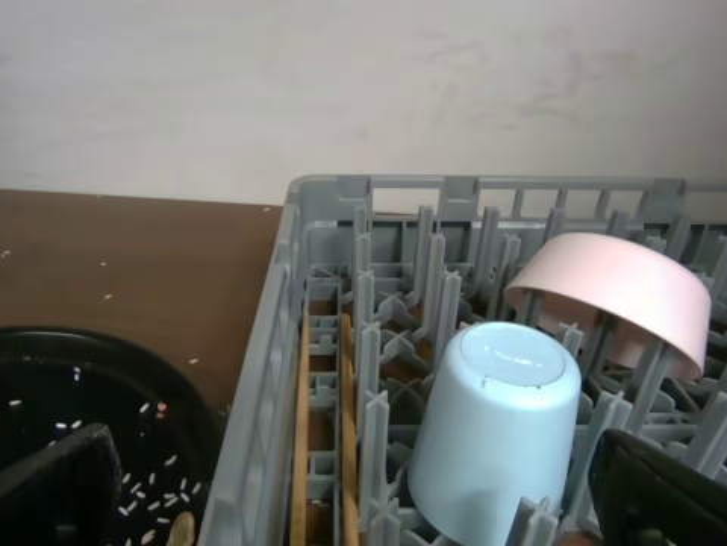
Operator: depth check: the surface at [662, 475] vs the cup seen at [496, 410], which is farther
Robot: the cup seen at [496, 410]
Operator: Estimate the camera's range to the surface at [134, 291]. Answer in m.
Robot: 0.463 m
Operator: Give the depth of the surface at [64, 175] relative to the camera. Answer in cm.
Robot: 66.1 cm
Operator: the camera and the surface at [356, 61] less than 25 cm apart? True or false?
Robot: false
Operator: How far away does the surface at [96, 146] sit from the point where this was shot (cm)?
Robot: 63.7 cm
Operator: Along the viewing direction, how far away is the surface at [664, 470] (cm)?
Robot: 7.6 cm
